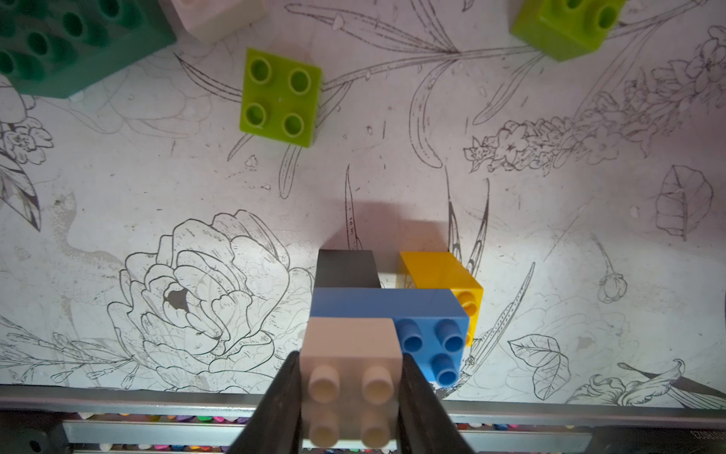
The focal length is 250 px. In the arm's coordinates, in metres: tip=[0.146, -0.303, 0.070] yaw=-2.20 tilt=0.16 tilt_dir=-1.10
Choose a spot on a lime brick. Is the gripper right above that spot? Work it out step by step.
Lime brick: pixel (281, 87)
Where the gripper would land: (352, 367)
Error right in the image: about -0.027 m
Error up in the image: about 0.094 m
Image right, in the arm's axes = (cos(yaw), sin(yaw)) = (cos(-2.20), sin(-2.20)) = (-0.589, -0.808)
Image up, in the arm's axes = (-sin(yaw), cos(yaw)) = (0.808, -0.589)
Move = error right * image right + error up * image up = -0.027 * (-0.589, -0.808) + 0.094 * (0.808, -0.589) = (0.092, -0.034) m
New position = tip + move = (0.146, -0.303) + (0.092, -0.034) = (0.238, -0.337) m
Distance to move = sqrt(0.092^2 + (-0.034)^2) = 0.098 m
Lined up (within 0.02 m)? 0.098 >= 0.02, so no
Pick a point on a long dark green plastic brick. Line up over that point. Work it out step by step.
Long dark green plastic brick: pixel (66, 41)
Where the gripper would land: (352, 367)
Error right in the image: about -0.109 m
Error up in the image: about 0.110 m
Image right, in the arm's axes = (cos(yaw), sin(yaw)) = (cos(-2.20), sin(-2.20)) = (-0.589, -0.808)
Image up, in the arm's axes = (-sin(yaw), cos(yaw)) = (0.808, -0.589)
Move = error right * image right + error up * image up = -0.109 * (-0.589, -0.808) + 0.110 * (0.808, -0.589) = (0.153, 0.023) m
New position = tip + move = (0.146, -0.303) + (0.153, 0.023) = (0.299, -0.280) m
Distance to move = sqrt(0.153^2 + 0.023^2) = 0.155 m
Lined up before moving (within 0.02 m)? 0.155 >= 0.02, so no
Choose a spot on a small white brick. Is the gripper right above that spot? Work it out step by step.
Small white brick: pixel (351, 358)
Where the gripper would land: (352, 367)
Error right in the image: about -0.002 m
Error up in the image: about 0.017 m
Image right, in the arm's axes = (cos(yaw), sin(yaw)) = (cos(-2.20), sin(-2.20)) = (-0.589, -0.808)
Image up, in the arm's axes = (-sin(yaw), cos(yaw)) = (0.808, -0.589)
Move = error right * image right + error up * image up = -0.002 * (-0.589, -0.808) + 0.017 * (0.808, -0.589) = (0.015, -0.008) m
New position = tip + move = (0.146, -0.303) + (0.015, -0.008) = (0.161, -0.311) m
Distance to move = sqrt(0.015^2 + (-0.008)^2) = 0.017 m
Lined up (within 0.02 m)? 0.017 < 0.02, so yes
